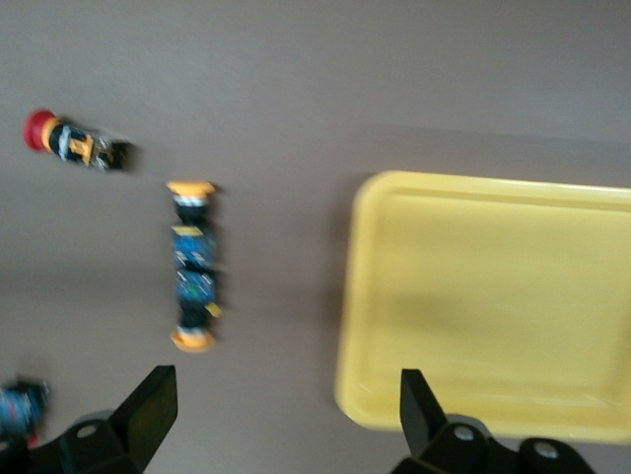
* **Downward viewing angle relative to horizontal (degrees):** 78
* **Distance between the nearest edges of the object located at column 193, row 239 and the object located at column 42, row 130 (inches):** 1.8
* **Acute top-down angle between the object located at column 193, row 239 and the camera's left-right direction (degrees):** 84
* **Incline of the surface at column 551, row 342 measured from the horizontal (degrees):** 0
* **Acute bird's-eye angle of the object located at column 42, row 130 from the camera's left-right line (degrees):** 15
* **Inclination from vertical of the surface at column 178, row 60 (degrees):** 90
